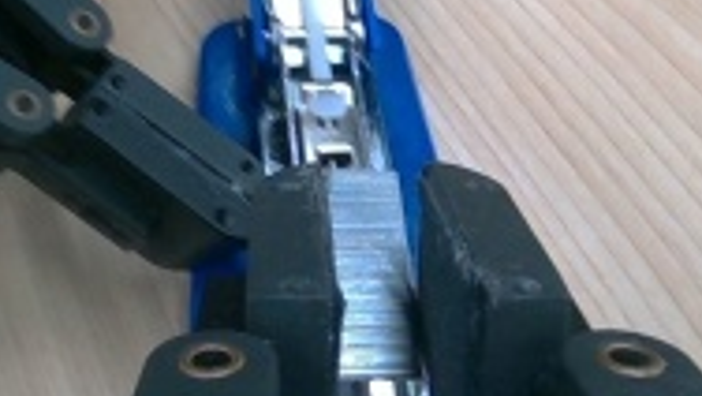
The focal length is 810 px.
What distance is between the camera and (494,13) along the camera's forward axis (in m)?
0.214

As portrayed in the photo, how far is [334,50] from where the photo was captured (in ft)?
0.530

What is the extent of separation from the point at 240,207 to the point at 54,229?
0.055 m

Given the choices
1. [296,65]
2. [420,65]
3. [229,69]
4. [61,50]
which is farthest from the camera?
[420,65]

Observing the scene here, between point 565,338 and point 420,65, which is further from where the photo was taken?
point 420,65

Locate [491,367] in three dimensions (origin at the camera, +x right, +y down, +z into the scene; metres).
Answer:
(0.013, 0.015, 0.074)

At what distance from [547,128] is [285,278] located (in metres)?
0.138

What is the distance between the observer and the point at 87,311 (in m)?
0.161

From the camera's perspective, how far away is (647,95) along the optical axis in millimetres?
205

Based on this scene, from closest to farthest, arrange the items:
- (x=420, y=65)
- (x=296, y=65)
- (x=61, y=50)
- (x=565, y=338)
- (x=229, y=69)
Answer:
(x=565, y=338)
(x=61, y=50)
(x=296, y=65)
(x=229, y=69)
(x=420, y=65)

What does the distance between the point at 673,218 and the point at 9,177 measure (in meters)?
0.149

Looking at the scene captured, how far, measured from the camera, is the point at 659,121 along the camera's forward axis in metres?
0.201

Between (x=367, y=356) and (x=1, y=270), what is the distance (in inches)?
3.98

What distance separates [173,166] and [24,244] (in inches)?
2.17

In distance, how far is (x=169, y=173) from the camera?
0.131 metres

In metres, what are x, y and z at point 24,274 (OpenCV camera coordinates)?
(-0.067, 0.016, 0.164)

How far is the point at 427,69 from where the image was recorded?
7.97 inches

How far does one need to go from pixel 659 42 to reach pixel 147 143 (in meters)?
0.145

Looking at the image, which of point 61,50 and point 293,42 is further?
point 293,42

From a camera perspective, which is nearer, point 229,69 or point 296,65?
point 296,65

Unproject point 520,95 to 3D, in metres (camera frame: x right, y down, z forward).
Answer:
(0.041, -0.025, 0.201)

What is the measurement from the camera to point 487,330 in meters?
0.073

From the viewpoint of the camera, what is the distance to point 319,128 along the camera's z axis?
0.496 ft
